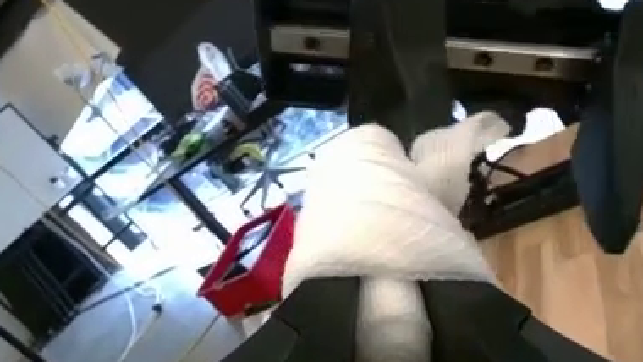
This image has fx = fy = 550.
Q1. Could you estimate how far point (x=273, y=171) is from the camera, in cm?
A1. Around 371.9 centimeters

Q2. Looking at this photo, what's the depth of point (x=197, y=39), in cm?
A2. Around 361.2 centimeters

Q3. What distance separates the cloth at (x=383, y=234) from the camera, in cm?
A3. Around 9.5 centimeters

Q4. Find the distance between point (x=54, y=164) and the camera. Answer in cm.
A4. Around 440.1 centimeters

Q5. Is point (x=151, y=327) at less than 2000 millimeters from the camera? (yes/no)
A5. No

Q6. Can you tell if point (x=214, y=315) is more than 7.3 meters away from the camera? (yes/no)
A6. No

